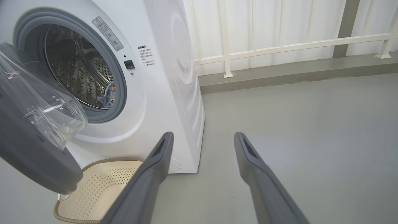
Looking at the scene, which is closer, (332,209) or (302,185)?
(332,209)

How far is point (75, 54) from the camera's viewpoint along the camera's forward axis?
58.8 cm

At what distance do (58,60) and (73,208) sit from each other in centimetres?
51.4

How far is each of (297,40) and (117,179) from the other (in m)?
1.37

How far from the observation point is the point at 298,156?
567 millimetres

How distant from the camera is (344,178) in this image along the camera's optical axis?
46.0cm

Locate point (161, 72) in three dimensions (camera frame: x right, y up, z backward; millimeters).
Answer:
(-92, 94, -369)

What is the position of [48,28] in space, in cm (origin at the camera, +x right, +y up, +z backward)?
(-42.0, 23.1, -39.4)

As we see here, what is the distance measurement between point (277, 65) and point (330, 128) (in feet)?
2.36

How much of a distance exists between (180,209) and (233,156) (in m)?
0.28

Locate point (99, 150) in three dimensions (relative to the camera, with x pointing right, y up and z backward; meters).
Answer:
(-0.370, -0.145, -0.555)

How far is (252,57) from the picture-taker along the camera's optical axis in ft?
3.93

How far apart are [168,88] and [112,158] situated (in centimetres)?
39.4

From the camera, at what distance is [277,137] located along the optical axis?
67.1 centimetres

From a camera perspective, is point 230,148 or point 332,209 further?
point 230,148

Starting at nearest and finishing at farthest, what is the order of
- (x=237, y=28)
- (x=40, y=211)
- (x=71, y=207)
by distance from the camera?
(x=71, y=207) → (x=40, y=211) → (x=237, y=28)

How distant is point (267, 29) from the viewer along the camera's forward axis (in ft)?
3.40

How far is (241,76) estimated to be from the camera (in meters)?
1.16

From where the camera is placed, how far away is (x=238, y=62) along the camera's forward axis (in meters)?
1.22

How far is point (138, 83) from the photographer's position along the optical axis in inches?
16.03

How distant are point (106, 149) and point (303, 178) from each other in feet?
2.28

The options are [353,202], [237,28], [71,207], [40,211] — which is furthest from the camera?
[237,28]
